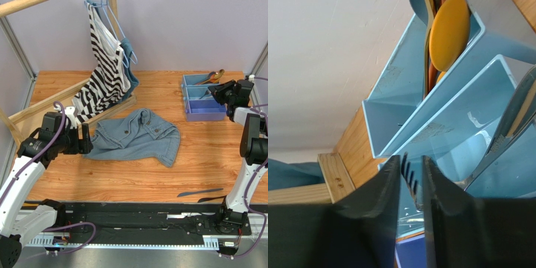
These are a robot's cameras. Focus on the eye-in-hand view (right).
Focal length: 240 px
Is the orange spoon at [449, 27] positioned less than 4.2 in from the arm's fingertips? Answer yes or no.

yes

